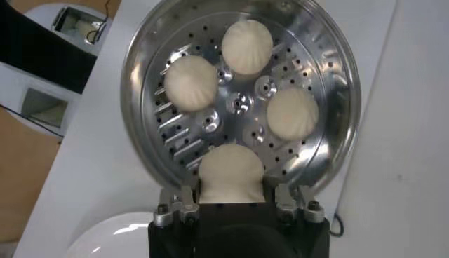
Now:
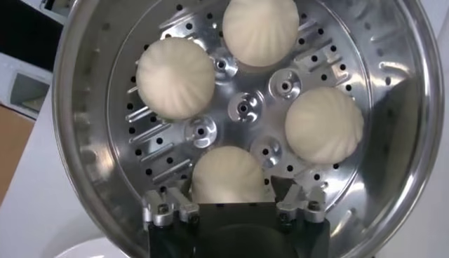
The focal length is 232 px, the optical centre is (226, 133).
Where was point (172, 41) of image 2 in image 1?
[189, 58]
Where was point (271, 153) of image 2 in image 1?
[258, 134]
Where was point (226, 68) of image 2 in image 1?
[225, 76]
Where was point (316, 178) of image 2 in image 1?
[290, 151]
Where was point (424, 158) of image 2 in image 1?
[351, 127]
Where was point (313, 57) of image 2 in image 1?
[284, 68]
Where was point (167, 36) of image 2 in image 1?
[183, 54]
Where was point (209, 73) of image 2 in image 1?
[214, 80]
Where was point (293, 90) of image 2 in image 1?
[271, 90]
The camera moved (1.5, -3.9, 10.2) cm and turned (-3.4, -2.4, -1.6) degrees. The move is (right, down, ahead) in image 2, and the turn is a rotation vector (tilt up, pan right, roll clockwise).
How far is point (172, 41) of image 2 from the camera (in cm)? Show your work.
In image 1: (189, 58)
Lens distortion: small
Without the rotation = (189, 58) rotated by (3.4, 2.4, 1.6) degrees = (201, 42)
Disparity in x = 201 − 172 = 29 px
Pixels from centre = 201 − 226 = -25 px
Depth = (focal length × move right − pixels from centre × move ahead) ÷ disparity = (232 × 1.5 − (-25) × 10.2) ÷ 29 = (348 − (-255)) ÷ 29 = 603 ÷ 29 = 20.8 cm
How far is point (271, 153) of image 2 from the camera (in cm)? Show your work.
In image 1: (258, 134)
Lens distortion: small
Without the rotation = (258, 134) rotated by (3.4, 2.4, 1.6) degrees = (268, 121)
Disparity in y = 121 − 153 = -32 px
Pixels from centre = 121 − 133 = -12 px
Depth = (focal length × move down − pixels from centre × move ahead) ÷ disparity = (232 × (-3.9) − (-12) × 10.2) ÷ (-32) = (-904.8 − (-122.4)) ÷ (-32) = -782.4 ÷ (-32) = 24.4 cm
